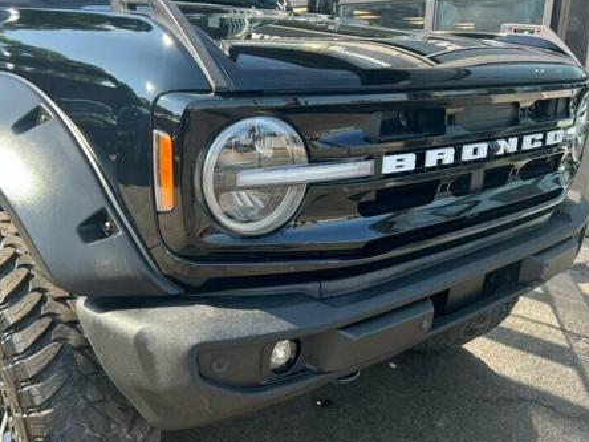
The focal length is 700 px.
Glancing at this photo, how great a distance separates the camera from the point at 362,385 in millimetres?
3129

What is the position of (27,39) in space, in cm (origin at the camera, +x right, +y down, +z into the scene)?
(-74, -50, 192)

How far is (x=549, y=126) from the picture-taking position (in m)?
2.40

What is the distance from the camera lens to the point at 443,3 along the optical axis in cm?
618

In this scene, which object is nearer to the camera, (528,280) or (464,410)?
(528,280)

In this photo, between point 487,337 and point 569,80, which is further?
point 487,337

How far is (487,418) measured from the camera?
291 cm

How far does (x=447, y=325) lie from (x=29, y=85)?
52.9 inches

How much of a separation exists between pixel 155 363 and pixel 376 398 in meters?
1.69

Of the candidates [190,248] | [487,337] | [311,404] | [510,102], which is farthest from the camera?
[487,337]

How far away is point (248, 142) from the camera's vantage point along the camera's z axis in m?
1.58

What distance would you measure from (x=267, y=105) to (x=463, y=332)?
1.85 m

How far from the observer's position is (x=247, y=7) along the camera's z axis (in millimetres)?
3211

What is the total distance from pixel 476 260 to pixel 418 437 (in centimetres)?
98

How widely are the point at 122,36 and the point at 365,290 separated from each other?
87 cm

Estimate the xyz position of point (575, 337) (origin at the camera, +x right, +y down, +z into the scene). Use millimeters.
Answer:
(1537, 643, 3859)

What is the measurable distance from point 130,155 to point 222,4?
171cm

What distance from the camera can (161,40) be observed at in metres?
1.63

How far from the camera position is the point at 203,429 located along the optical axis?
272cm

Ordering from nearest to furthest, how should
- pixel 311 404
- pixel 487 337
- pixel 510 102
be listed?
pixel 510 102 → pixel 311 404 → pixel 487 337

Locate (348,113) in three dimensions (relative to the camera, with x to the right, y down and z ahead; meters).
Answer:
(0.13, -0.26, 1.71)

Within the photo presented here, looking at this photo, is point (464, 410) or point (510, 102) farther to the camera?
point (464, 410)

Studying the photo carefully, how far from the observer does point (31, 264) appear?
179 centimetres
